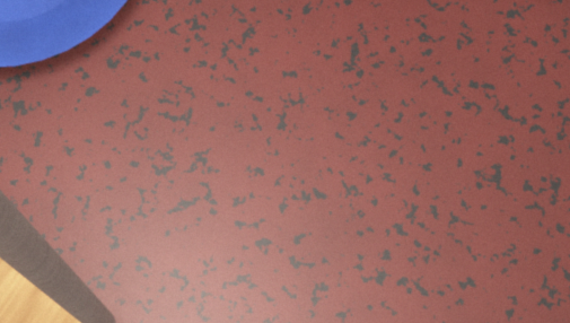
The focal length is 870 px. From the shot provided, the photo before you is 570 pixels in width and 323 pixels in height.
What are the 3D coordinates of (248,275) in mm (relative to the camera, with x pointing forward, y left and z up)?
(501, 21, -65)

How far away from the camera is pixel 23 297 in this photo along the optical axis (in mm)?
476

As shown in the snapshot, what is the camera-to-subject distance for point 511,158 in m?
0.532

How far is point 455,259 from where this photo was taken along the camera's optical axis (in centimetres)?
51.2

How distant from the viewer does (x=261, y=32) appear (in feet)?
1.794

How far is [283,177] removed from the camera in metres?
0.519

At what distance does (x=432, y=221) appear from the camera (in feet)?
1.698

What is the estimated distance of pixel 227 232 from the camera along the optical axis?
507 millimetres

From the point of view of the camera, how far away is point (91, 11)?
526mm

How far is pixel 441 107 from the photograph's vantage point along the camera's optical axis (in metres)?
0.539

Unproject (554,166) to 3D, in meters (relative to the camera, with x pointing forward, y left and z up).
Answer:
(0.533, -0.159, -0.003)
